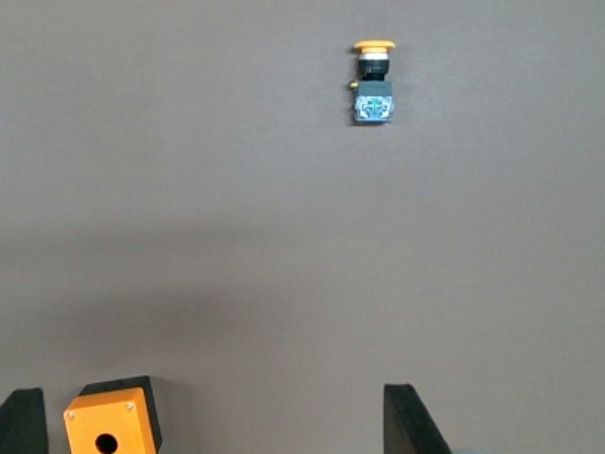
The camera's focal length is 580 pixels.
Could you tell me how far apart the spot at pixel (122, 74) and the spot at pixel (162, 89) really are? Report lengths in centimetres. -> 4.4
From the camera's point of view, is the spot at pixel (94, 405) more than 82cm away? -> no
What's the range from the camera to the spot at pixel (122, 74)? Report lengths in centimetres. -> 55.9
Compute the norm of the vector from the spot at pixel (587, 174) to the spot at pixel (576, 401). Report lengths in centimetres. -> 23.2
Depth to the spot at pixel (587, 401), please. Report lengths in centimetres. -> 62.1
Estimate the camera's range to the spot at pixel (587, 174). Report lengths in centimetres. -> 58.9
